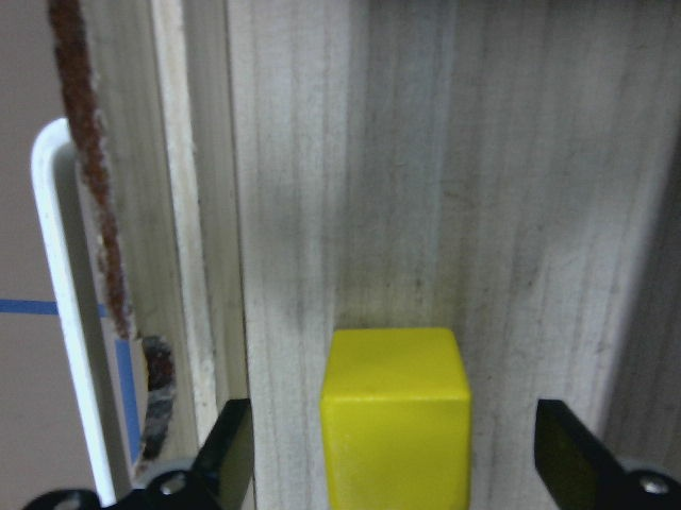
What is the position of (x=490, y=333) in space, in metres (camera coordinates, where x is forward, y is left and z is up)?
(0.201, -0.057, -0.032)

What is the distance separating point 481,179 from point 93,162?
0.413 feet

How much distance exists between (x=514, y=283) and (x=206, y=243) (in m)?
0.116

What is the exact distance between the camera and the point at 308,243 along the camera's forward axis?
190 mm

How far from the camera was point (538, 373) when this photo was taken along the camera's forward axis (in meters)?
0.207

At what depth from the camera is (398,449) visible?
15.6cm

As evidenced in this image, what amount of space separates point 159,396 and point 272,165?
8.7 centimetres

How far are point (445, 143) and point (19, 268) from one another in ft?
0.986

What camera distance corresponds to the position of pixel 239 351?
19.7 centimetres

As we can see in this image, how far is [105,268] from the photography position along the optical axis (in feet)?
0.408

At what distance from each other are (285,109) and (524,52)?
8.3 centimetres

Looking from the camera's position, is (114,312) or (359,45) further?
(359,45)

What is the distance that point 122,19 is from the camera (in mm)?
118

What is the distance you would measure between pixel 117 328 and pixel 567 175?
15.6 cm

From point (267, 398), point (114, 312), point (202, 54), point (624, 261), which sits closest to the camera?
point (114, 312)

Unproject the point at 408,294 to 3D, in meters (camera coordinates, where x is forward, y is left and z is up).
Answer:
(0.196, -0.023, -0.016)

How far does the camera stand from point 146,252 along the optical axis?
0.442 ft

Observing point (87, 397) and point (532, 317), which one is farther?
point (532, 317)

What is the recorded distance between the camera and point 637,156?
0.177 m

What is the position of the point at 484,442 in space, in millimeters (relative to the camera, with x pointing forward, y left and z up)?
(219, -60, -83)

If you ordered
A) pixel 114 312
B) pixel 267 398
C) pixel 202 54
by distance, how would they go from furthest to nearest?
pixel 267 398, pixel 202 54, pixel 114 312

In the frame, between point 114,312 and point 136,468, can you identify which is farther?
point 136,468

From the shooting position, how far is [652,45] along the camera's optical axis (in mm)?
164
